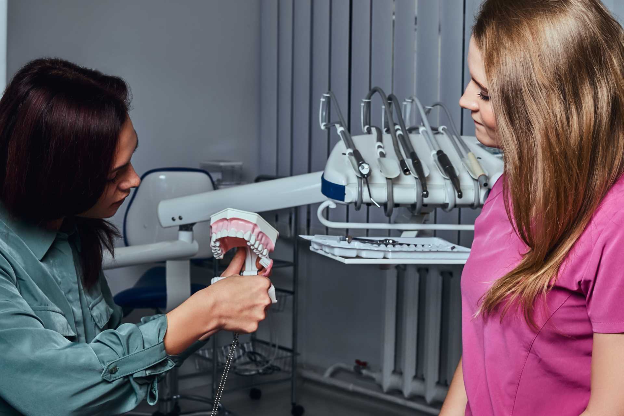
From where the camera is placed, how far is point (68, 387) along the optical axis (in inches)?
32.4

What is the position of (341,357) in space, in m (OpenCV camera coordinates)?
(0.17, 0.85, 3.40)

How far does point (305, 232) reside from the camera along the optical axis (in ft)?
11.3

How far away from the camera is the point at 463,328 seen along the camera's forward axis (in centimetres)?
100

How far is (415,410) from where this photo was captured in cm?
297

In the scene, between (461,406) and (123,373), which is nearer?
(123,373)

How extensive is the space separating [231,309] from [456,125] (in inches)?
79.3

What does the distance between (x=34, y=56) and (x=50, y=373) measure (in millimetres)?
2315

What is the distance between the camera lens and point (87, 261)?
114cm

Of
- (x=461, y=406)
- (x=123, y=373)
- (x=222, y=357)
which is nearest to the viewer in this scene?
(x=123, y=373)

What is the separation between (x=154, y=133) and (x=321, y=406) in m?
1.71

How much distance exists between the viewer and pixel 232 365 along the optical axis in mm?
3125

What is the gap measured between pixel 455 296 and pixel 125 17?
2.16 metres

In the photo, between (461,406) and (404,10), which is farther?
(404,10)

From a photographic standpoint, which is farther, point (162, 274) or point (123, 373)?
point (162, 274)

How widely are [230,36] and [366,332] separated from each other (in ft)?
6.19

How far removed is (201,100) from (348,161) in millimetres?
2009

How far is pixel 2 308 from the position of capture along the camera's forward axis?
2.66 ft

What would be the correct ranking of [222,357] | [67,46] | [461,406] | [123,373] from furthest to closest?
[222,357] > [67,46] > [461,406] > [123,373]

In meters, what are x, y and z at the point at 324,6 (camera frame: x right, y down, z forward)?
(0.07, -1.11, 3.28)

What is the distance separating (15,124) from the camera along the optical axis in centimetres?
90

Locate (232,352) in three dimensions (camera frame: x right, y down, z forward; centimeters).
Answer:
(-15, 27, 111)

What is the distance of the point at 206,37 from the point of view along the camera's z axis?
134 inches
